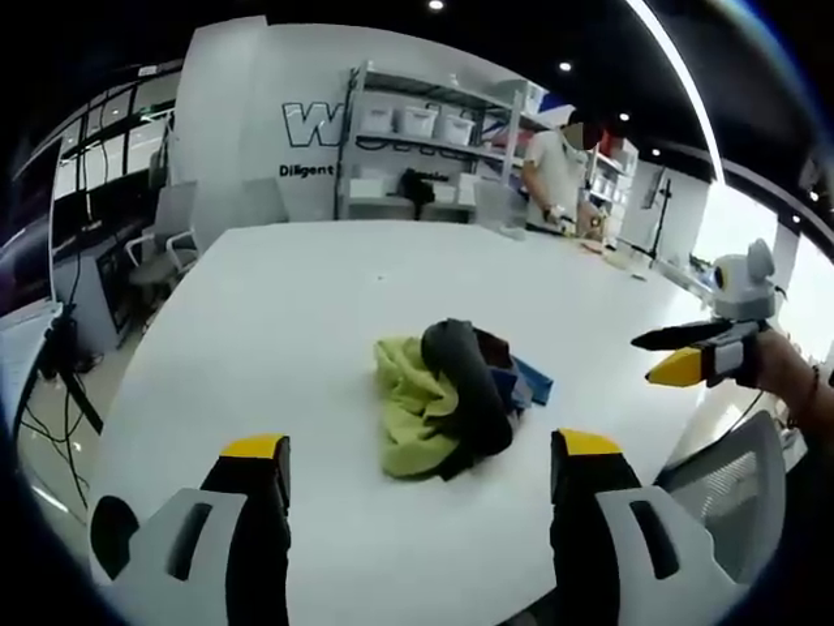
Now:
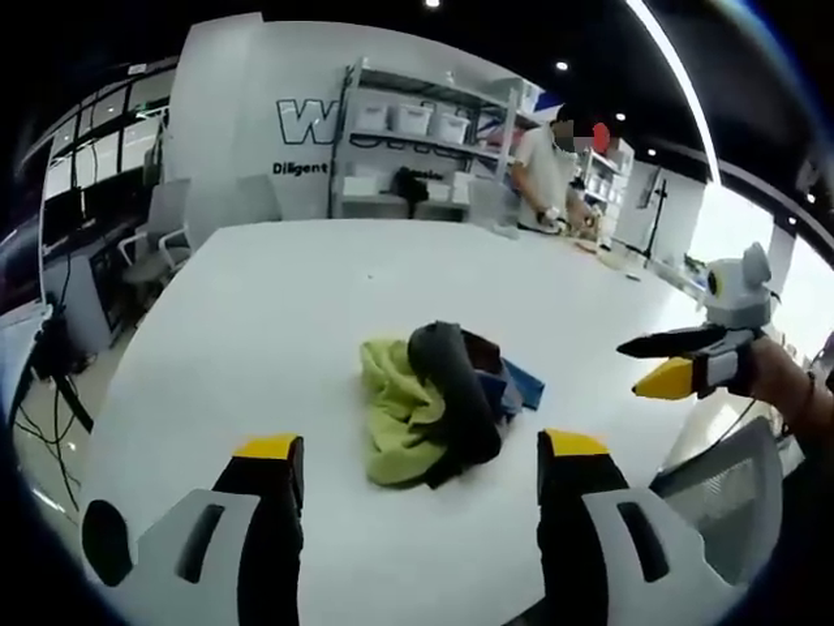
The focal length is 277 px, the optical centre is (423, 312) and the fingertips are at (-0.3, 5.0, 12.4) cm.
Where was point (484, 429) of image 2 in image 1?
[497, 421]
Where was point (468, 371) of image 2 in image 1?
[481, 367]
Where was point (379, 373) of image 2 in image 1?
[394, 369]
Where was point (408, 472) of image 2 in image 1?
[423, 465]
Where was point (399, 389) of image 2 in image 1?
[413, 384]
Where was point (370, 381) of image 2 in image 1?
[384, 377]
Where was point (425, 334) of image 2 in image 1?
[437, 331]
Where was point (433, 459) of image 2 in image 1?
[446, 452]
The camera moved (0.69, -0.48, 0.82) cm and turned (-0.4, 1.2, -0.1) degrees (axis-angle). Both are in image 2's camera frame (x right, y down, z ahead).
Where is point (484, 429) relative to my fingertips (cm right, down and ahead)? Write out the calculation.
Match in image 1: (497, 421)
Lens distortion: small
Corrected for the turn = (497, 421) rotated by (0.4, -1.2, 0.1) degrees = (490, 418)
Disparity in y = 418 - 429 = -11 px
Pixels from centre = 418 - 312 = 106 px
Depth = (focal length × move down - pixels from centre × move ahead) / disparity = (277 × (-0.48) - 106 × 0.82) / (-11) = (-132.96 - 86.92) / (-11) = -219.88 / (-11) = 20.0 cm
Right of the camera ≈ 4.8 cm
Down from the camera ≈ 9.2 cm
Offset = (right, down, depth) - fingertips = (4.8, 9.2, 20.0) - (-0.3, 5.0, 12.4) = (5.1, 4.2, 7.6) cm
Between the fingers? no
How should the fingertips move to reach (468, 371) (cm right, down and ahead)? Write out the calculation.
Match in image 1: (481, 367)
Lens distortion: small
Corrected for the turn = (481, 367) rotated by (0.4, -1.2, 0.1) degrees = (475, 365)
Disparity in x = 475 - 468 = 7 px, too small to triangulate
Estimated depth ≈ 22.4 cm
Right of the camera = (x - centre x) × depth / focal length = (468 - 423) × 22.4 / 277 = 3.6 cm
Down from the camera = (y - centre y) × depth / focal length = (371 - 312) × 22.4 / 277 = 4.8 cm
Offset = (right, down, depth) - fingertips = (3.6, 4.8, 22.4) - (-0.3, 5.0, 12.4) = (3.9, -0.2, 10.0) cm
Between the fingers? no
